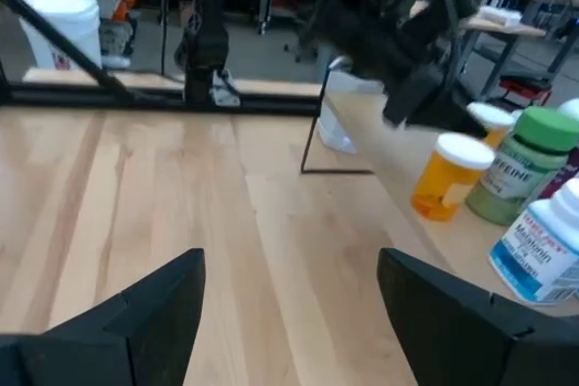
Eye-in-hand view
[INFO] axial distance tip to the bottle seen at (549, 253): 10 centimetres
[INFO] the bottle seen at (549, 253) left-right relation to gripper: right
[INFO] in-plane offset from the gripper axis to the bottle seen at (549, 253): 18 centimetres right; 5 centimetres down
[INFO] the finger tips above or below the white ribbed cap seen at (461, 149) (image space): below
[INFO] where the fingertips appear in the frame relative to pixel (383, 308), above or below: above
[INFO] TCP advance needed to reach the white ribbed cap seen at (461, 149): 18 centimetres
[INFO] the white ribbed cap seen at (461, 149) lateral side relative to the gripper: right
